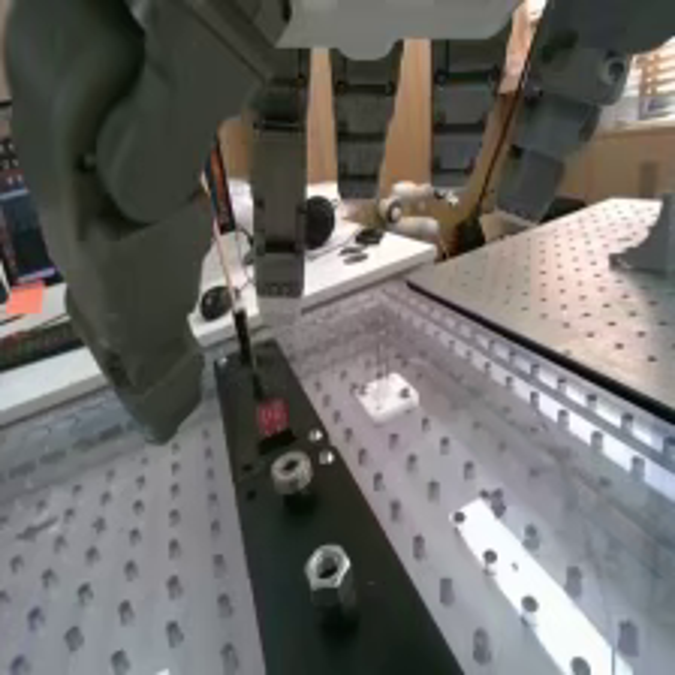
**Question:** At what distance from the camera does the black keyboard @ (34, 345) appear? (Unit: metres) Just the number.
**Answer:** 0.873

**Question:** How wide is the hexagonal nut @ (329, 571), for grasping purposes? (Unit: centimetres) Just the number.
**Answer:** 1.9

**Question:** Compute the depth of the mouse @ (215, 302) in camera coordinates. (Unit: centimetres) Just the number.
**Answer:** 80.4

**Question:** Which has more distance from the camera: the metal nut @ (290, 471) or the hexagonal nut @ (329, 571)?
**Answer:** metal nut

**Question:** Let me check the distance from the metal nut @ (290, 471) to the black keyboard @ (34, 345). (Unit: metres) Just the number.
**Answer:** 0.887

